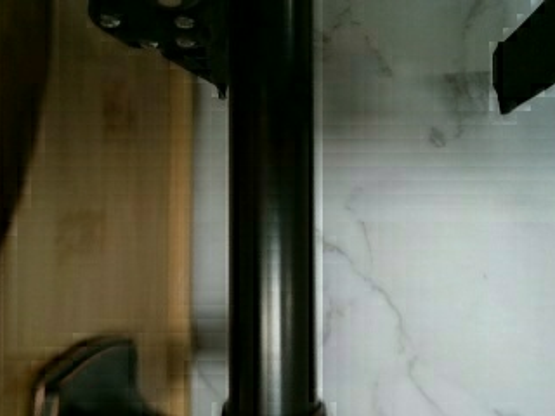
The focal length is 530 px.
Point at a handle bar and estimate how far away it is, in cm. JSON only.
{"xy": [273, 215], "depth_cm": 12.3}
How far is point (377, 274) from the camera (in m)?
0.21
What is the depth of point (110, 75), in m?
0.15
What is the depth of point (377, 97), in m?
0.21
